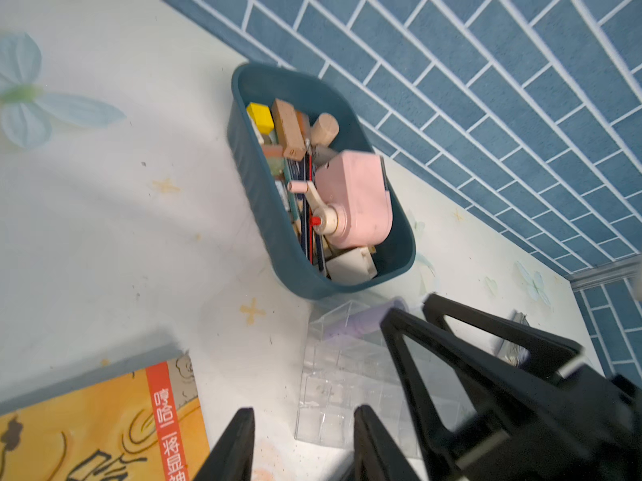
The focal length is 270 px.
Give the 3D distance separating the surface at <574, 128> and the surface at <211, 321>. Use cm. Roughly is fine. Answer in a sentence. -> Going straight from the surface at <574, 128> to the surface at <211, 321> covers 59 centimeters.
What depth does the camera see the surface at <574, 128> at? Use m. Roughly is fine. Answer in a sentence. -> In camera coordinates, the surface at <574, 128> has a depth of 0.46 meters.
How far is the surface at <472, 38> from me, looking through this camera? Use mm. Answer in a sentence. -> The depth of the surface at <472, 38> is 382 millimeters.
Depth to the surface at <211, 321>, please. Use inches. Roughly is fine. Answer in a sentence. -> The camera sees the surface at <211, 321> at a depth of 8 inches.
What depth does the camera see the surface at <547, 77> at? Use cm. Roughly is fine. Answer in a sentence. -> The surface at <547, 77> is at a depth of 41 centimeters.
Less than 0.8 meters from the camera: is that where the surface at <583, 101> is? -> Yes.
